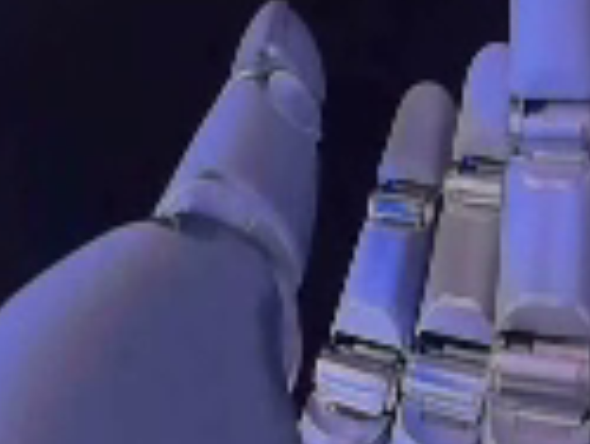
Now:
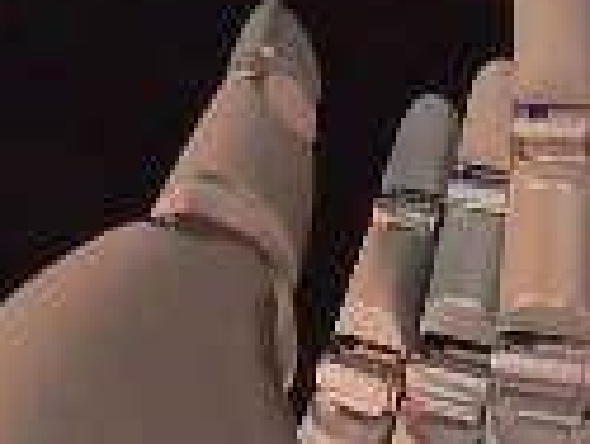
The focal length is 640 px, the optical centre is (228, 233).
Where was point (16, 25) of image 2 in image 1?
[94, 116]
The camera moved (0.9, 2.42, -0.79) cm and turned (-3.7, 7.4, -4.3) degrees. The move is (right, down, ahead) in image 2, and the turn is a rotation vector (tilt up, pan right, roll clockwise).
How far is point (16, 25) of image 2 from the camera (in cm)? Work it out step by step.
In image 1: (94, 116)
Lens distortion: too large to triangulate
Estimated depth ≈ 75.4 cm
